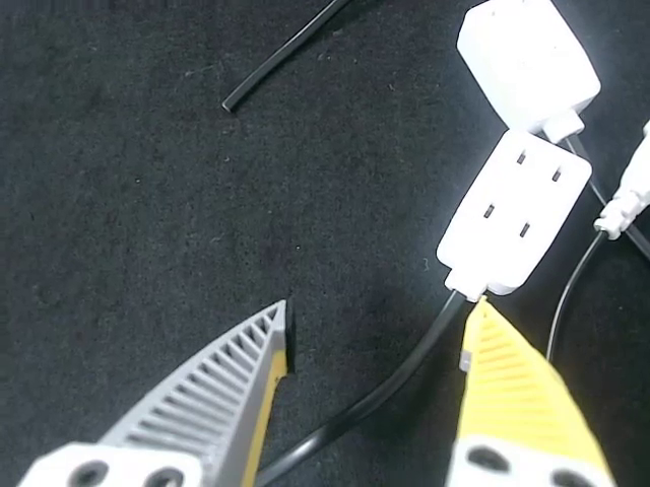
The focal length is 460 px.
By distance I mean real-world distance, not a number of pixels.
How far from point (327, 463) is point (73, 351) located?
103 mm

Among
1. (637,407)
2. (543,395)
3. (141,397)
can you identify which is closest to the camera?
(543,395)

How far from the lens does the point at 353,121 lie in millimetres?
187

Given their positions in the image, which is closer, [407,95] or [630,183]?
[630,183]

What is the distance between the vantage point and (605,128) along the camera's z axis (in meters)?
0.172

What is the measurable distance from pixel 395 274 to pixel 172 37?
15.0 centimetres

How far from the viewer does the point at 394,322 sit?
16.2 cm

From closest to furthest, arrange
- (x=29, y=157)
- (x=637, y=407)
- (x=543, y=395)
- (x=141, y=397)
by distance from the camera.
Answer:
(x=543, y=395), (x=637, y=407), (x=141, y=397), (x=29, y=157)

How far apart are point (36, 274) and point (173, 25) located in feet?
0.413

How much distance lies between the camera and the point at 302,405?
0.522 feet

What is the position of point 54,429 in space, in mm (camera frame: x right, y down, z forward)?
(-95, 70, 169)

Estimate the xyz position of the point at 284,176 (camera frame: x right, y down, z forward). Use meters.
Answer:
(-0.012, -0.025, 0.185)

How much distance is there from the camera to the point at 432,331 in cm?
15.6

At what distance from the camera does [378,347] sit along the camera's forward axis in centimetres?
16.1

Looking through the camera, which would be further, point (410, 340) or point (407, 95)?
point (407, 95)

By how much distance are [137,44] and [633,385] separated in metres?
0.239

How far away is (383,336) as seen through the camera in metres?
0.162

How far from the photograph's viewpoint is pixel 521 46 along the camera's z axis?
0.163 metres

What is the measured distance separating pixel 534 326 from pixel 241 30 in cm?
17.1

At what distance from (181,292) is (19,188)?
0.300 ft

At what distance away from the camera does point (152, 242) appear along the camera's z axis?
185 millimetres

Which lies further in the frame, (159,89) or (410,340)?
(159,89)

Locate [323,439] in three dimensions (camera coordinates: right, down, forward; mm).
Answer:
(3, 66, 151)
